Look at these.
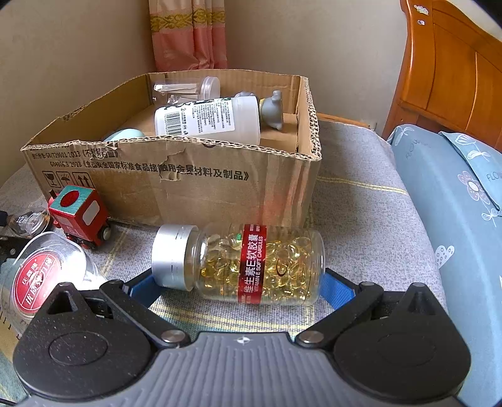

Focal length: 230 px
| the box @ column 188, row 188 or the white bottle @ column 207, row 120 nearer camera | box |
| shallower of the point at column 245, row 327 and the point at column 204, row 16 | point at column 245, row 327 |
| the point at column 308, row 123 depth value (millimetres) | 150 |
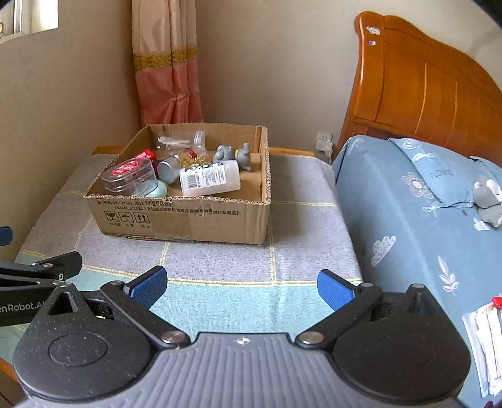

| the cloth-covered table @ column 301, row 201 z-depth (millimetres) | 389 |
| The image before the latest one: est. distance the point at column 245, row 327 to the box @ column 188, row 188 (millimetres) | 88 |
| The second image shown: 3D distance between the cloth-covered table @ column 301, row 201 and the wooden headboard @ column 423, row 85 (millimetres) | 987 |
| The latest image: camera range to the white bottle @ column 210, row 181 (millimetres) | 310 |
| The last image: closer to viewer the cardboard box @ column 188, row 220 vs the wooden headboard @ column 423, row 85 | cardboard box |
